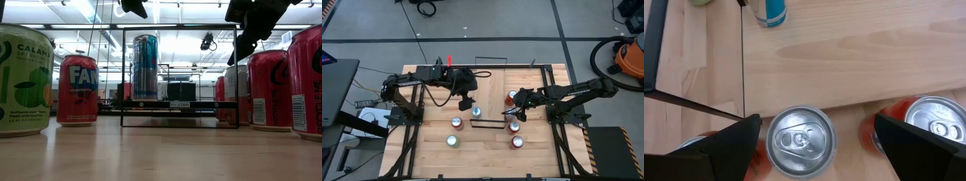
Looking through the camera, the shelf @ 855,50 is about 24.1cm away.
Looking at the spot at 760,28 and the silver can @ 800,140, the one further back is the spot at 760,28.
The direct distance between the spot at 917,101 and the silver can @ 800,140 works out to 10.4cm.
